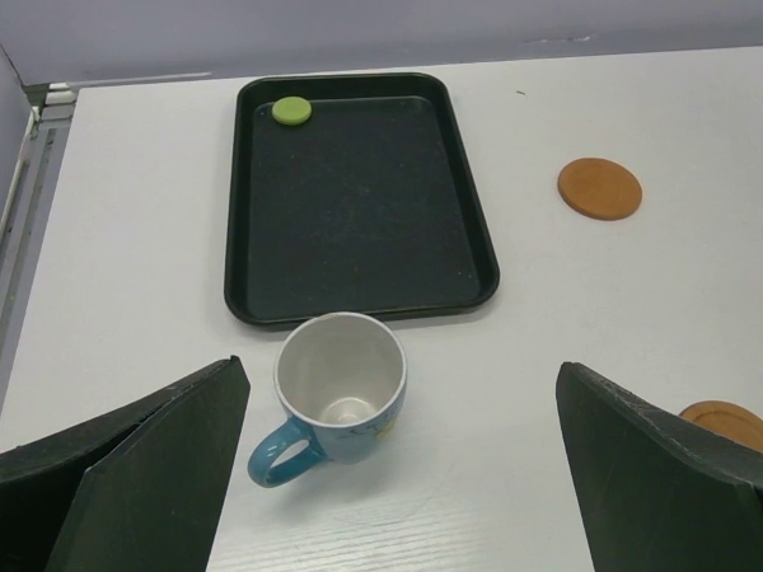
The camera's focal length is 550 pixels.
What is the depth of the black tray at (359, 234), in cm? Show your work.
Actual size: about 24.4 cm
Edges: (231, 203), (476, 195)
Size in pixels = sqrt((476 - 231)^2 + (203 - 195)^2) = 245 px
Depth = focal length * actual size / size in pixels = 550 * 24.4 / 245 = 54.8 cm
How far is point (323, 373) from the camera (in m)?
0.398
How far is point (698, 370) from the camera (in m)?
0.476
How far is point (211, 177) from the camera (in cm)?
57.4
